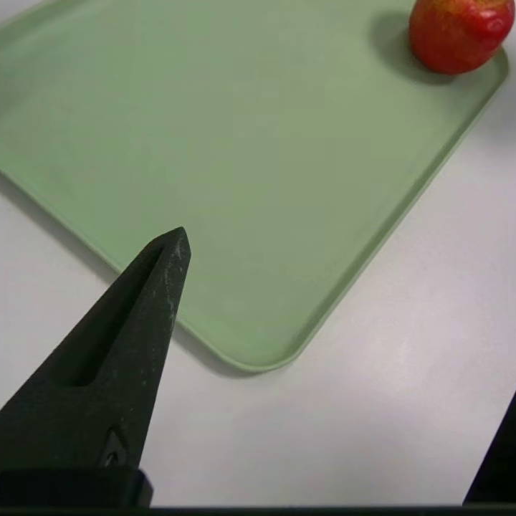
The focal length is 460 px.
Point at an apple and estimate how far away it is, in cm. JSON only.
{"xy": [456, 27], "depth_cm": 34.4}
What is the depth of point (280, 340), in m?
0.283
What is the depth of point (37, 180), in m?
0.267
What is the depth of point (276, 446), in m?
0.264
